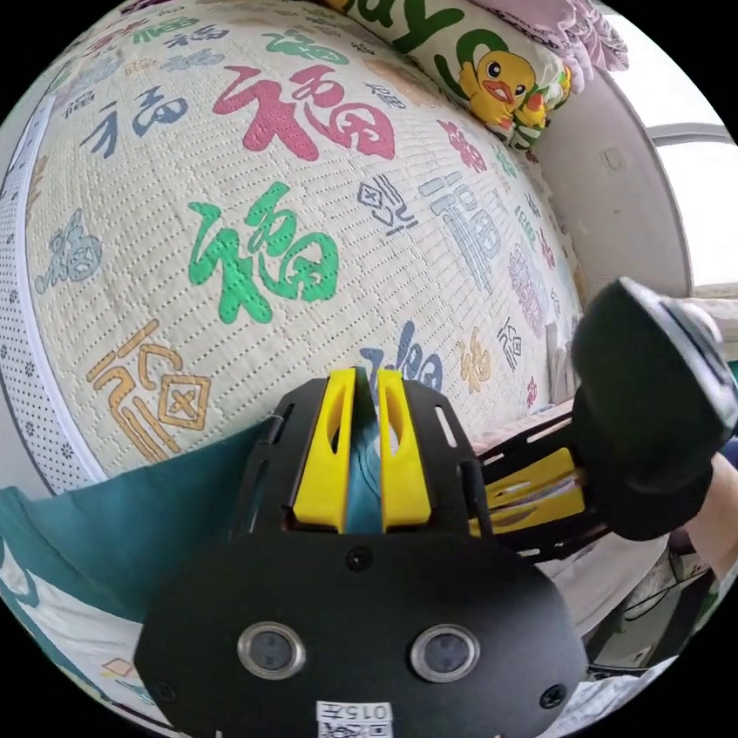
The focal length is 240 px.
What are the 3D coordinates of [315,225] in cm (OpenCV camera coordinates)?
(-4.3, -11.8, 17.7)

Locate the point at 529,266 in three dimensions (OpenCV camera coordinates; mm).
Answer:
(328, -209, 410)

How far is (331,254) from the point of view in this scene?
18.4 centimetres

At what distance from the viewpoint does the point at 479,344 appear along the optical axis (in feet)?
0.931

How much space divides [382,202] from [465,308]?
0.497 ft

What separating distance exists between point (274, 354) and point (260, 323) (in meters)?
0.023

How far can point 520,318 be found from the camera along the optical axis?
35.6 centimetres

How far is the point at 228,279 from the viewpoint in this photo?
14.4 centimetres

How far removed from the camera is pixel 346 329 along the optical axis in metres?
0.190

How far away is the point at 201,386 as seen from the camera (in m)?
0.136

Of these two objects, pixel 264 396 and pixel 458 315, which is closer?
pixel 264 396

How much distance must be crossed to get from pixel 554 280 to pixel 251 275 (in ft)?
2.322

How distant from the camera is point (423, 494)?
0.065m

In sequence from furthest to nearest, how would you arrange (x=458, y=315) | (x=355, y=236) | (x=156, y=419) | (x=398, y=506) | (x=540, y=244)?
(x=540, y=244)
(x=458, y=315)
(x=355, y=236)
(x=156, y=419)
(x=398, y=506)

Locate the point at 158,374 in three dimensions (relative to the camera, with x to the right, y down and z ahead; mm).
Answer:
(-134, 4, 121)

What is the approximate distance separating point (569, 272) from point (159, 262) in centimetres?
105.4

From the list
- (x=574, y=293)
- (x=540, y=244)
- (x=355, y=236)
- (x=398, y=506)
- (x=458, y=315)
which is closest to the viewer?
(x=398, y=506)

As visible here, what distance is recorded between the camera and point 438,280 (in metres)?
0.249

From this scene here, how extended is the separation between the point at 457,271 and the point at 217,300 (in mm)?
254

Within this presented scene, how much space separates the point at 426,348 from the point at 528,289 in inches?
12.59

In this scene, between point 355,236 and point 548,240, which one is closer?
point 355,236

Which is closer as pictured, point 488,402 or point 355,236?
point 355,236

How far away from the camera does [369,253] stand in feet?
0.668
